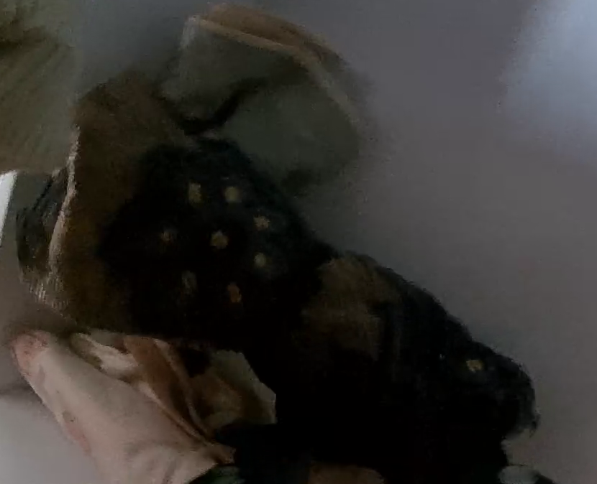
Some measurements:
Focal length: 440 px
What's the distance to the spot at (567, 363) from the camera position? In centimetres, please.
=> 10.9 cm.
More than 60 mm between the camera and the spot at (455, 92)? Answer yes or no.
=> Yes.
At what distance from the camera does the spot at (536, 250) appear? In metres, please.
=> 0.116 m.
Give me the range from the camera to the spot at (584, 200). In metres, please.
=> 0.109 m.
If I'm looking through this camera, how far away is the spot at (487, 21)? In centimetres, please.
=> 12.7 cm.
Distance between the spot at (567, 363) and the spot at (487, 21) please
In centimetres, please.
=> 11.4 cm.
